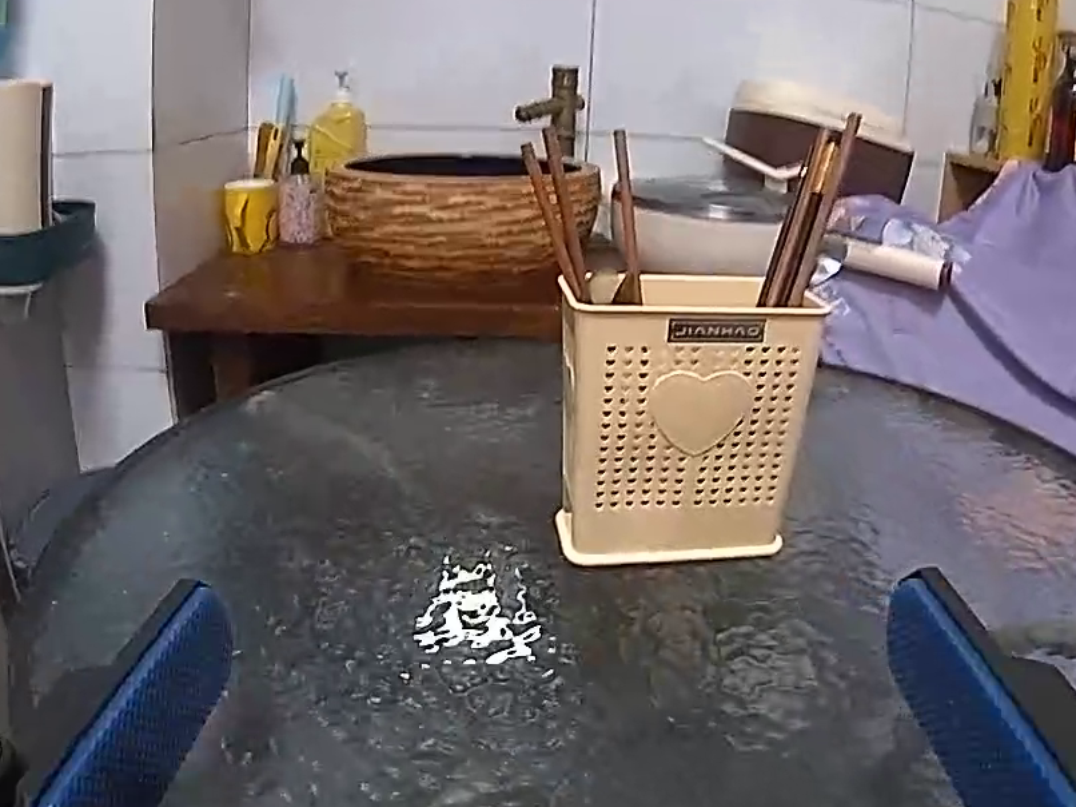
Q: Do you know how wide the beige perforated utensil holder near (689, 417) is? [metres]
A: 0.136 m
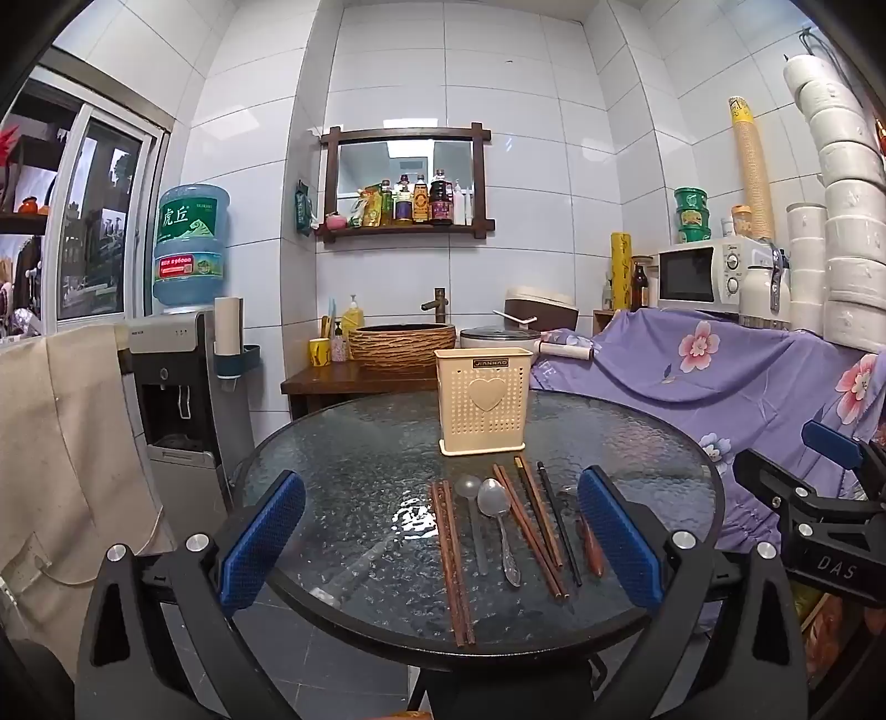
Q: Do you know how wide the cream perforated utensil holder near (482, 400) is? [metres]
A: 0.134 m
